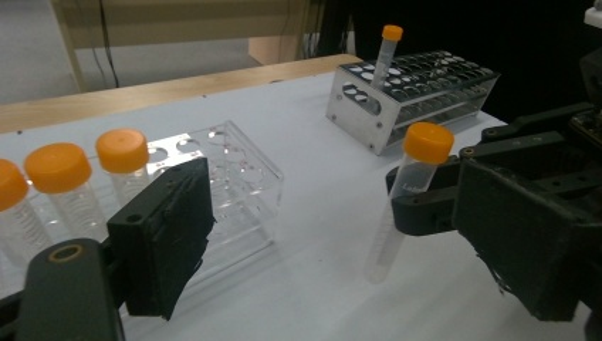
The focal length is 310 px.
Work out whether the point at (34, 135) or the point at (161, 263) is the more distant one. the point at (34, 135)
I want to know how far the point at (247, 145) is from the camera. 23.0 cm
Which sits closer to the camera, the point at (244, 195) or the point at (281, 232), in this frame? the point at (244, 195)
Camera-to-point at (315, 114) range? 42.8 cm
Estimate the camera's range to the point at (310, 301). 22.1 cm
What is the distance between the point at (281, 232) and the point at (310, 301), measured point to point? 6.5 cm
